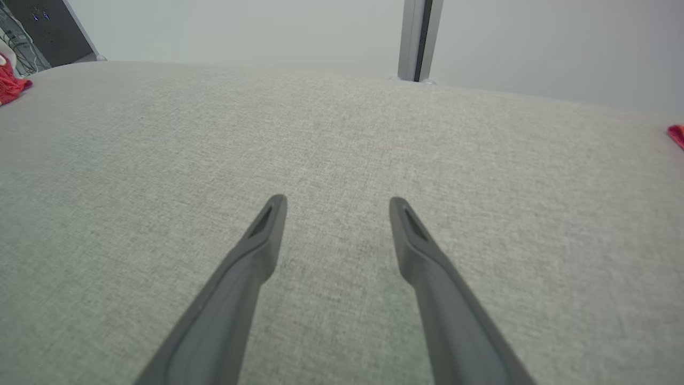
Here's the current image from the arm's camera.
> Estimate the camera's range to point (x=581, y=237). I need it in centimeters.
12.2 centimetres
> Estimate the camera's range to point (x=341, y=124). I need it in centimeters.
20.1 centimetres
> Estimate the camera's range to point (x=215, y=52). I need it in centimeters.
66.6 centimetres
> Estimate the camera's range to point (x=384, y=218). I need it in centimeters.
13.3 centimetres
